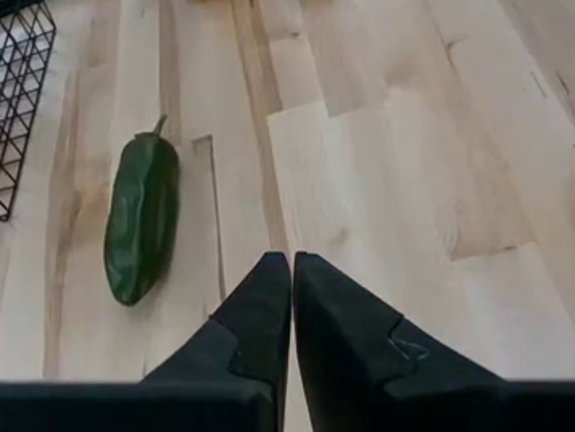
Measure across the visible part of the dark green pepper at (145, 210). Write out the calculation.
True span ≈ 4.5 cm
Opposite edges: (111, 204), (178, 216)
Apparent span = √((178 - 111)² + (216 - 204)²) = 68 px
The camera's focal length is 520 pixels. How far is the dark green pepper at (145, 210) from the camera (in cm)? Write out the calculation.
Distance = focal length · true span / apparent span = 520 · 4.5 / 68 = 34.4 cm
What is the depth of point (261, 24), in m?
0.441
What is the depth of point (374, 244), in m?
0.303
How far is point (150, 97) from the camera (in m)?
0.444
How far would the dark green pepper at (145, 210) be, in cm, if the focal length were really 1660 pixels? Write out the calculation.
Distance = focal length · true span / apparent span = 1660 · 4.5 / 68 = 109.9 cm
